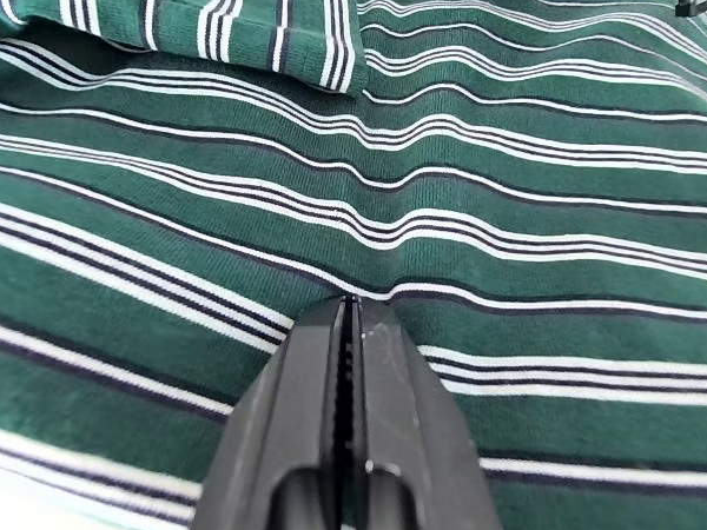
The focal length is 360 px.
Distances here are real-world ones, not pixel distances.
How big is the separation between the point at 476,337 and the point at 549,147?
8.2cm

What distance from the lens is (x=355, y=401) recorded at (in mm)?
60

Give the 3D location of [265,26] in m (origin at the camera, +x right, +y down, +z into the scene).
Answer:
(-0.031, -0.084, 0.133)

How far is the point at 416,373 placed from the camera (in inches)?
2.56

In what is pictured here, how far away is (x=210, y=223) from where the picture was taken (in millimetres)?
101

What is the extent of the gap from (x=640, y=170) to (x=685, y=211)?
20mm

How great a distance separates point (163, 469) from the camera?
0.069 meters

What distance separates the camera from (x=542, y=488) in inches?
2.77

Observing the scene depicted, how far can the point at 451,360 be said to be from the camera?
0.088 metres

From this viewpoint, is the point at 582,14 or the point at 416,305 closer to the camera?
the point at 416,305

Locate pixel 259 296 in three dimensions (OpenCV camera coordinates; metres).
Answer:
(-0.025, 0.008, 0.093)

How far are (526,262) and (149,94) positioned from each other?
135 mm

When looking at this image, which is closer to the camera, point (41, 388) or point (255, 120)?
point (41, 388)

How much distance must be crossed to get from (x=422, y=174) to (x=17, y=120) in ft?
0.429

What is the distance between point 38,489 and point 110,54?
0.146 m

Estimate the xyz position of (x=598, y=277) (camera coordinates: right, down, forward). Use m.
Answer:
(0.069, 0.004, 0.099)

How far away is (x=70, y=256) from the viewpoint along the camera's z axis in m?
0.085

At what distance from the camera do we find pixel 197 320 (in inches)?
3.41

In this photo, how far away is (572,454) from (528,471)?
11 mm

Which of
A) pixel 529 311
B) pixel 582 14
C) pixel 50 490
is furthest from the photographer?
pixel 582 14

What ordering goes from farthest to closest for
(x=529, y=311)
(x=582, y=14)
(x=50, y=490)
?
(x=582, y=14) → (x=529, y=311) → (x=50, y=490)

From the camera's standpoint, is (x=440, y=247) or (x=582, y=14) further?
(x=582, y=14)

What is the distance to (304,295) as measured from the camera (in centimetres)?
9.7
